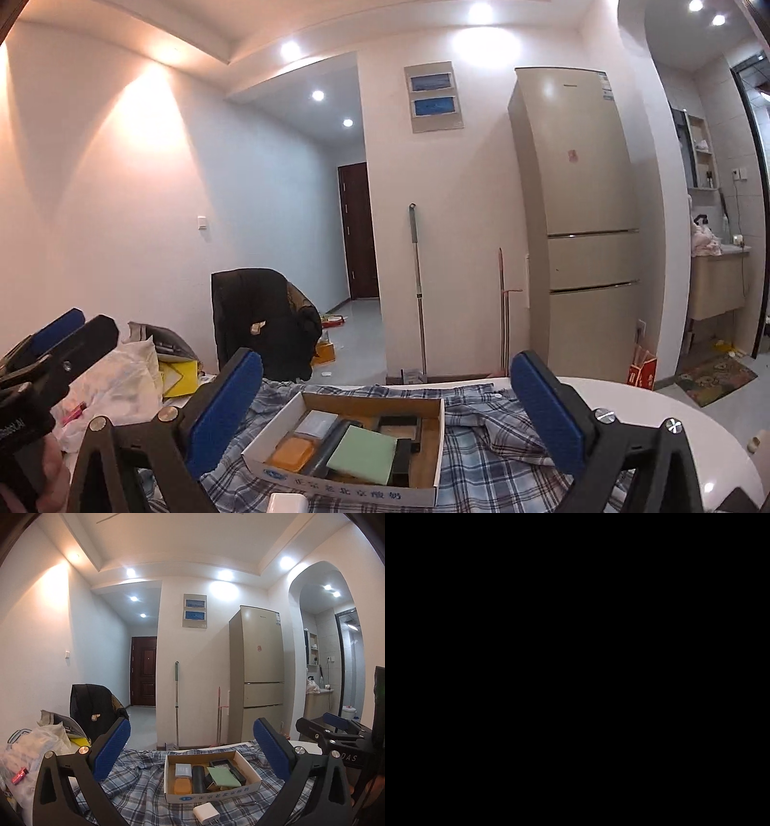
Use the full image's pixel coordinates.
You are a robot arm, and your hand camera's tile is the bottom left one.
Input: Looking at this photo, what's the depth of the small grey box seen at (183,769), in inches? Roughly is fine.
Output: About 15 in from the camera.
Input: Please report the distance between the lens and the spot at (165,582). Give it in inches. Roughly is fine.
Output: Close to 71 in.
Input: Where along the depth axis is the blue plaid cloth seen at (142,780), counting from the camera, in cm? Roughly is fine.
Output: Roughly 32 cm from the viewpoint.
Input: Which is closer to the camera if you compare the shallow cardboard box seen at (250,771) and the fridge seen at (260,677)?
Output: The shallow cardboard box, I think.
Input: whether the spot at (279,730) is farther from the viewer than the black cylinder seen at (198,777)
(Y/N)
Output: Y
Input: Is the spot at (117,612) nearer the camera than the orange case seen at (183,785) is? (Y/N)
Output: N
